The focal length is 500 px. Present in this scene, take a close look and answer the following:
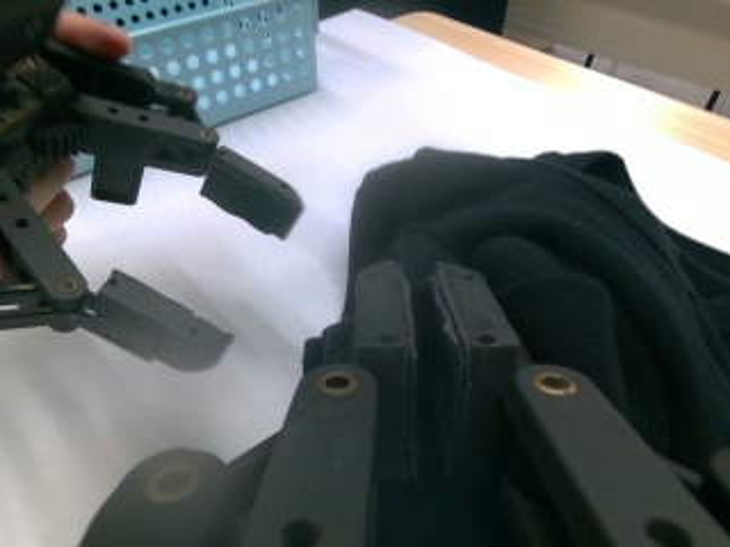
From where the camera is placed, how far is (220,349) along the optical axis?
0.17m

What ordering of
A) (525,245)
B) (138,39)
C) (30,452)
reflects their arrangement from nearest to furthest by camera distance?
(525,245), (30,452), (138,39)

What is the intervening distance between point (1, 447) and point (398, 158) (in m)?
0.28

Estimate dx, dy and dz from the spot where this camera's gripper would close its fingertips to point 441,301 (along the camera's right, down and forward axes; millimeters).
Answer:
(4, -1, -19)

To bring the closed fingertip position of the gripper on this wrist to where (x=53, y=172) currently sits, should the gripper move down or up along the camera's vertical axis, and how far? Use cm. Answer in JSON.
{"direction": "up", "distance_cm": 4.5}

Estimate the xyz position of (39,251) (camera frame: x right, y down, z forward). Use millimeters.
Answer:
(-94, -6, 144)

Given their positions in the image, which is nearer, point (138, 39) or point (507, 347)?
point (507, 347)

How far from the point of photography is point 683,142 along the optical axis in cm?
38.4

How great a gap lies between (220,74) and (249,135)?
4.9 cm

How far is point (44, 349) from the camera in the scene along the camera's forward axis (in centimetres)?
24.7

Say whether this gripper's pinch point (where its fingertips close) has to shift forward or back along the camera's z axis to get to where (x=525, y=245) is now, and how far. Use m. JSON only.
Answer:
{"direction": "forward", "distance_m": 0.037}

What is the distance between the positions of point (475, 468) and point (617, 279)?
3.30 inches

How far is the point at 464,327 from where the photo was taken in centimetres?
8.1

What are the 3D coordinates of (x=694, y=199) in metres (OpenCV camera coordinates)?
(0.205, -0.046, 0.304)

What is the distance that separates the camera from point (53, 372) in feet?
0.78

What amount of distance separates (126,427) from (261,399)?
0.06m

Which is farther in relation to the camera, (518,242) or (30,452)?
(30,452)

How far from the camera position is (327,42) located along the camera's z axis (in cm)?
50.9

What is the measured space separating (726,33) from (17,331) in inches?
60.13

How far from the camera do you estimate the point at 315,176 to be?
0.34 m

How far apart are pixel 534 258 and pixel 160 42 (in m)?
0.31

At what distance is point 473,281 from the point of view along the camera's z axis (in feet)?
0.32

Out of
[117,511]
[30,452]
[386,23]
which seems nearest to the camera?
[117,511]

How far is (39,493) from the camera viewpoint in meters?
0.20

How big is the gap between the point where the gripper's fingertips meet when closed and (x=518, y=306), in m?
0.03

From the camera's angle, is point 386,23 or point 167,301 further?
point 386,23

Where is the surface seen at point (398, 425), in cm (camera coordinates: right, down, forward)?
(0.5, 2.4, 7.8)
